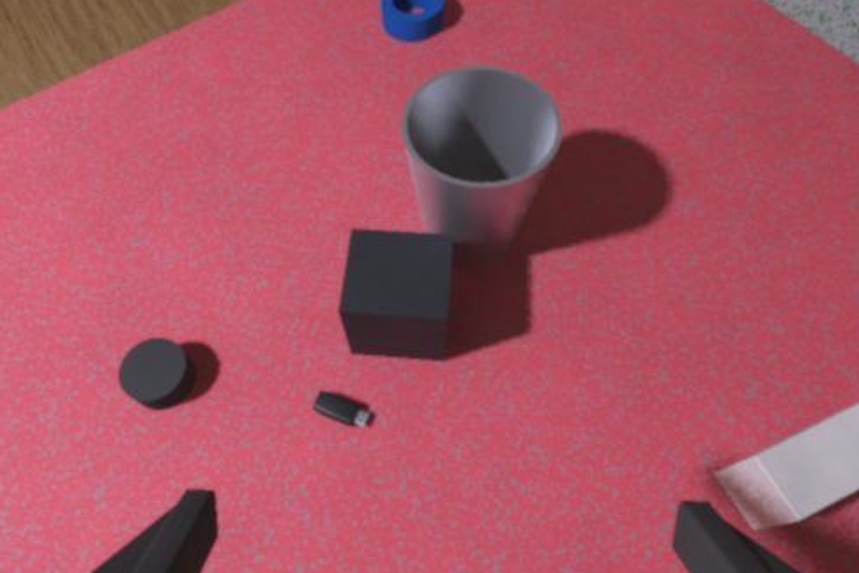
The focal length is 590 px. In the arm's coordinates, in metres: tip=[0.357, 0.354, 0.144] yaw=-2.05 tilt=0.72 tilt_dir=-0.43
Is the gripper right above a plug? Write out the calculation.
Plug: pixel (340, 409)
Spot straight below the gripper: (433, 565)
Error right in the image ≈ -0.052 m
Error up in the image ≈ 0.078 m
Image right, in the arm's axes = (cos(yaw), sin(yaw)) = (cos(-2.05), sin(-2.05)) = (-0.461, -0.887)
Image up, in the arm's axes = (-sin(yaw), cos(yaw)) = (0.887, -0.461)
Move = error right · image right + error up · image up = -0.052 · (-0.461, -0.887) + 0.078 · (0.887, -0.461) = (0.093, 0.010) m
Goal = tip + move = (0.357, 0.354) + (0.093, 0.010) = (0.450, 0.364) m
Distance to move = √(0.093² + 0.010²) = 0.094 m
Lined up (within 0.02 m)? 0.094 ≥ 0.02, so no
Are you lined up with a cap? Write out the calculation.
Cap: pixel (158, 374)
Spot straight below the gripper: (433, 565)
Error right in the image ≈ -0.155 m
Error up in the image ≈ 0.095 m
Image right, in the arm's axes = (cos(yaw), sin(yaw)) = (cos(-2.05), sin(-2.05)) = (-0.461, -0.887)
Image up, in the arm's axes = (-sin(yaw), cos(yaw)) = (0.887, -0.461)
Move = error right · image right + error up · image up = -0.155 · (-0.461, -0.887) + 0.095 · (0.887, -0.461) = (0.156, 0.094) m
Goal = tip + move = (0.357, 0.354) + (0.156, 0.094) = (0.513, 0.448) m
Distance to move = √(0.156² + 0.094²) = 0.182 m
Lined up (within 0.02 m)? 0.182 ≥ 0.02, so no
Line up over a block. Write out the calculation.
Block: pixel (396, 294)
Spot straight below the gripper: (433, 565)
Error right in the image ≈ -0.018 m
Error up in the image ≈ 0.125 m
Image right, in the arm's axes = (cos(yaw), sin(yaw)) = (cos(-2.05), sin(-2.05)) = (-0.461, -0.887)
Image up, in the arm's axes = (-sin(yaw), cos(yaw)) = (0.887, -0.461)
Move = error right · image right + error up · image up = -0.018 · (-0.461, -0.887) + 0.125 · (0.887, -0.461) = (0.119, -0.042) m
Goal = tip + move = (0.357, 0.354) + (0.119, -0.042) = (0.476, 0.312) m
Distance to move = √(0.119² + (-0.042)²) = 0.126 m
Lined up already (within 0.02 m)? 0.126 ≥ 0.02, so no
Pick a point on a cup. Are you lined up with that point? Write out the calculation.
Cup: pixel (478, 145)
Spot straight below the gripper: (433, 565)
Error right in the image ≈ 0.029 m
Error up in the image ≈ 0.233 m
Image right, in the arm's axes = (cos(yaw), sin(yaw)) = (cos(-2.05), sin(-2.05)) = (-0.461, -0.887)
Image up, in the arm's axes = (-sin(yaw), cos(yaw)) = (0.887, -0.461)
Move = error right · image right + error up · image up = 0.029 · (-0.461, -0.887) + 0.233 · (0.887, -0.461) = (0.193, -0.133) m
Goal = tip + move = (0.357, 0.354) + (0.193, -0.133) = (0.550, 0.221) m
Distance to move = √(0.193² + (-0.133)²) = 0.234 m
Lined up (within 0.02 m)? 0.234 ≥ 0.02, so no
